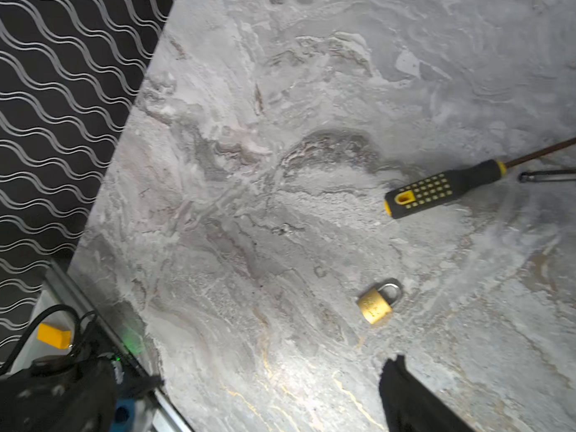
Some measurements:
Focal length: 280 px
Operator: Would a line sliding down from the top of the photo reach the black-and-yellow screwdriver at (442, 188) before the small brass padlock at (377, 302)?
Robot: Yes
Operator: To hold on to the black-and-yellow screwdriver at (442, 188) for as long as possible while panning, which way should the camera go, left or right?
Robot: Right
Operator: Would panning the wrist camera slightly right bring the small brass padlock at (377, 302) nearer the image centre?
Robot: Yes
